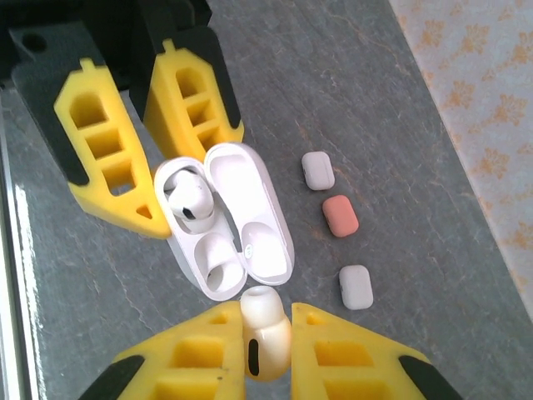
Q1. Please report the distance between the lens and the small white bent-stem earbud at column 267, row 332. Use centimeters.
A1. 8.0 centimetres

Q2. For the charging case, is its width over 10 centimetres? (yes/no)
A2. no

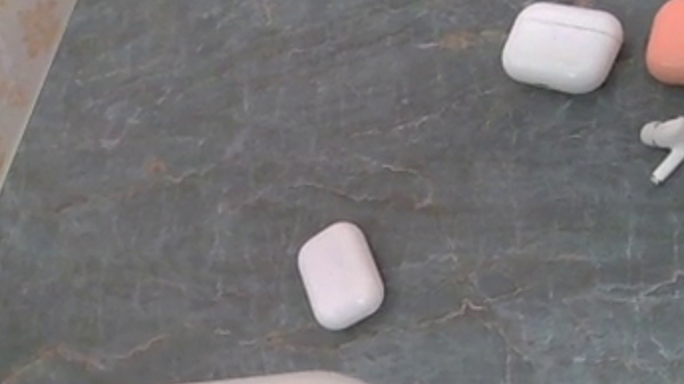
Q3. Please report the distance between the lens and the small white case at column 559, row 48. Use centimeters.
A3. 40.6 centimetres

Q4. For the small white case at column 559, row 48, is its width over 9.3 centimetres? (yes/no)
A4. no

